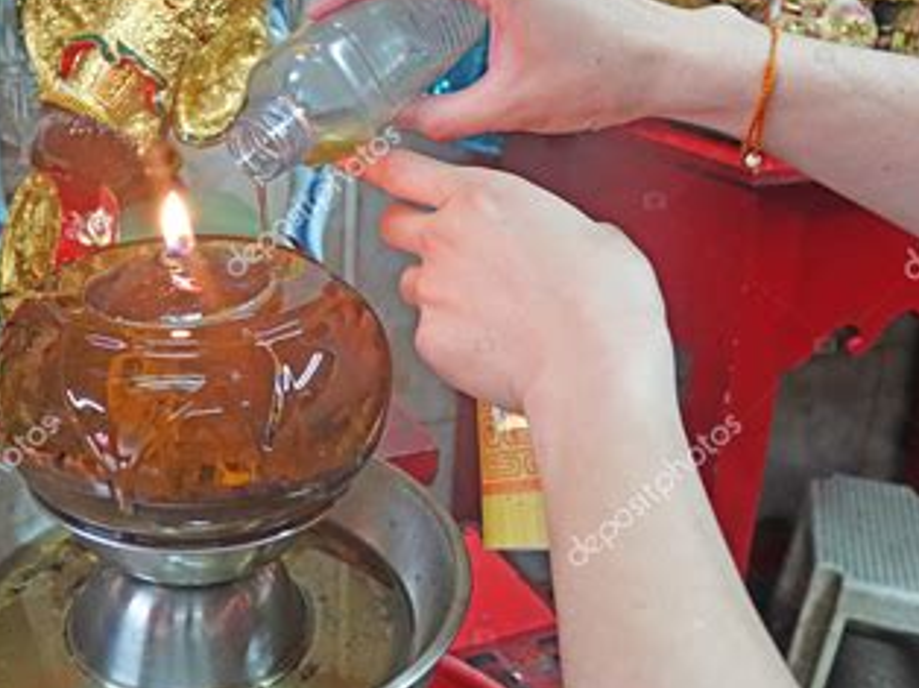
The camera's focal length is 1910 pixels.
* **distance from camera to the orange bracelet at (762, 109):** 88.1 centimetres
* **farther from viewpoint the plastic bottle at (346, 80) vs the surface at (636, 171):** the surface at (636, 171)
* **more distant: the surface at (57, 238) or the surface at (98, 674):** the surface at (57, 238)
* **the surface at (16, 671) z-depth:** 73.4 centimetres
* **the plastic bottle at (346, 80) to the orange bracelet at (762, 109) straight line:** 22.3 centimetres
